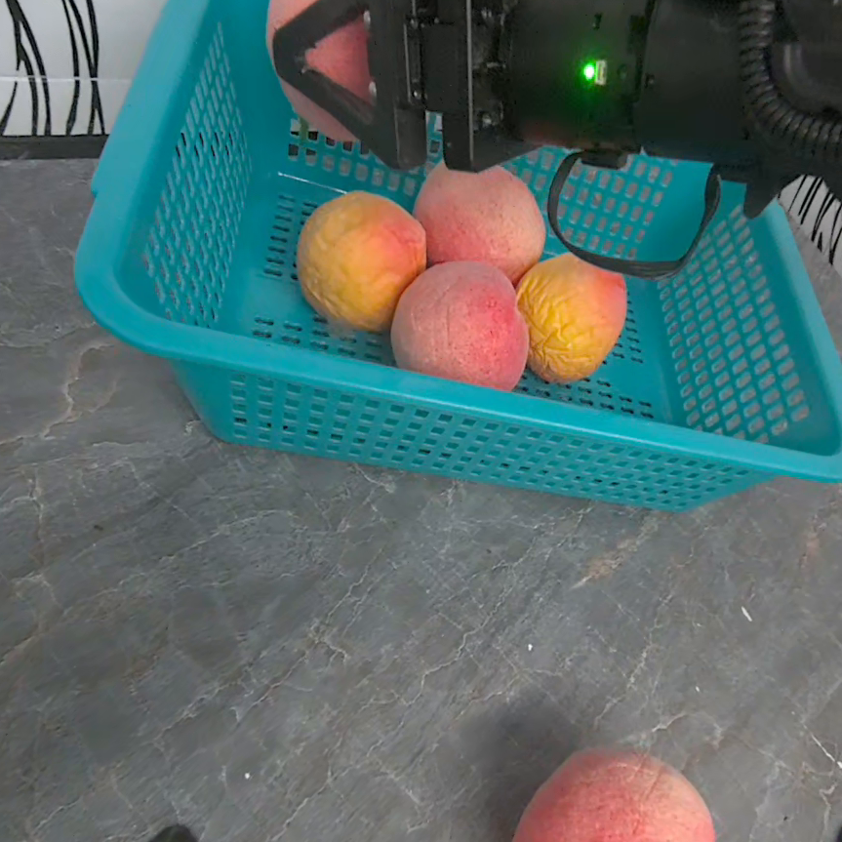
Operator: For a person facing the camera, which one is on their right, the yellow toy peach near (360, 237) or the pink peach near (614, 838)?
Robot: the yellow toy peach
Operator: In a mirror-image copy of this picture, where would the yellow toy peach near (360, 237) be relative to the pink peach near (614, 838): left or right?
Robot: right
Operator: Which of the pink peach near (614, 838) or the yellow toy peach near (360, 237) sits with a smaller gap to the image's upper border?
Robot: the yellow toy peach
